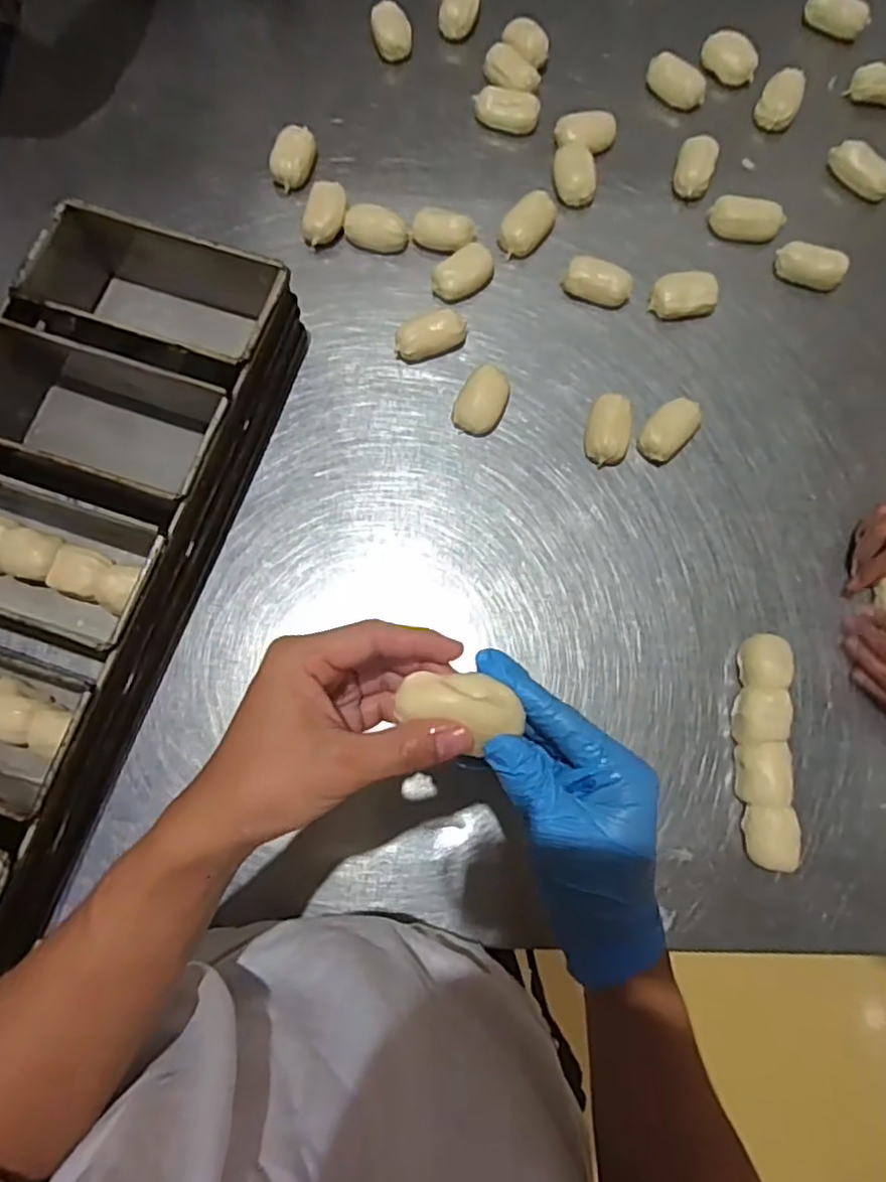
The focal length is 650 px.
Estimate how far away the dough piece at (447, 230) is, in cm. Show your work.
Edge pixels: (410, 233), (476, 233)
Real span ≈ 6.5 cm
Span in the image = 476 - 410 = 66 px
Distance from the camera = focal length × real span / span in the image = 650 × 6.5 / 66 = 64.0 cm
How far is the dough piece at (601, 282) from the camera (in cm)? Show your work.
Edge pixels: (565, 270), (631, 293)
Real span ≈ 6.8 cm
Span in the image = √((631 - 565)² + (293 - 270)²) = 70 px
Distance from the camera = focal length × real span / span in the image = 650 × 6.8 / 70 = 63.1 cm
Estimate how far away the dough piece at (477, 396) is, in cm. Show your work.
Edge pixels: (499, 369), (464, 433)
Real span ≈ 6.7 cm
Span in the image = √((499 - 464)² + (433 - 369)²) = 73 px
Distance from the camera = focal length × real span / span in the image = 650 × 6.7 / 73 = 59.7 cm
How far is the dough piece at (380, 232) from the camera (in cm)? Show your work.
Edge pixels: (343, 229), (407, 229)
Real span ≈ 6.4 cm
Span in the image = 407 - 343 = 64 px
Distance from the camera = focal length × real span / span in the image = 650 × 6.4 / 64 = 65.0 cm
